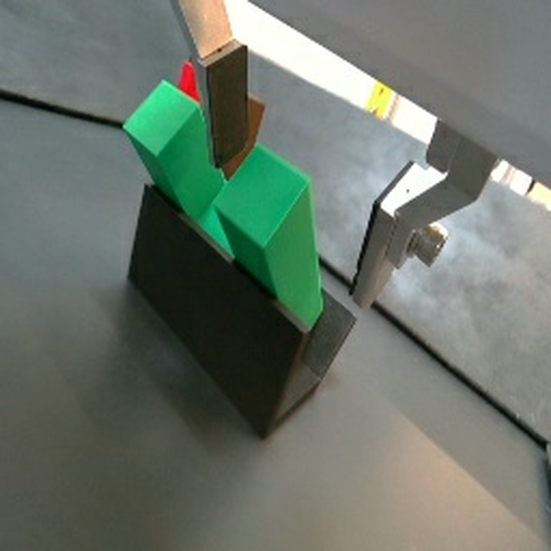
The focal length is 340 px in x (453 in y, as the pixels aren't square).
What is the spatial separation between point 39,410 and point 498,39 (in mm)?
159

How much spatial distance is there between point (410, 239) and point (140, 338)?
139 millimetres

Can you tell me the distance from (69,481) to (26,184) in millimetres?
204

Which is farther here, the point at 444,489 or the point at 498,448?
the point at 498,448

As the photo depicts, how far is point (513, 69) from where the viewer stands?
2.13 inches

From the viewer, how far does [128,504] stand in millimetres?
116

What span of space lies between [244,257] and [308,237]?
0.102 feet

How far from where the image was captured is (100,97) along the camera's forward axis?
43.6 centimetres

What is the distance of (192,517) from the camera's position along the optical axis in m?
0.122

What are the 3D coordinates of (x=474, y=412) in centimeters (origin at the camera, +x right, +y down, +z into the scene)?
(17.6, 8.6, 28.5)

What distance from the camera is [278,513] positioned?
0.138 metres

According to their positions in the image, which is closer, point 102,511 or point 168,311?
point 102,511

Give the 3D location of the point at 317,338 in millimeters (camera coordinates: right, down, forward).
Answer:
(31, 30, 218)

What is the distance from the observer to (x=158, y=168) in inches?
6.87

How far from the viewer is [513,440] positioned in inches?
10.94

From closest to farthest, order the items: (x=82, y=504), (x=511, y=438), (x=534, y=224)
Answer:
(x=82, y=504)
(x=511, y=438)
(x=534, y=224)

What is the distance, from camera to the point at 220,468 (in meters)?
0.142

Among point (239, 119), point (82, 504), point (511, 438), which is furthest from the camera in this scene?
point (511, 438)

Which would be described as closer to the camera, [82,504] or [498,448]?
[82,504]

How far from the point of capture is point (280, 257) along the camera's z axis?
14.4cm

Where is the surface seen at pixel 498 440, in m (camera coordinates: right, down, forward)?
(0.183, 0.097, 0.267)

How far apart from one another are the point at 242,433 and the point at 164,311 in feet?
0.240

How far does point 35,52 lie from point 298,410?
418mm
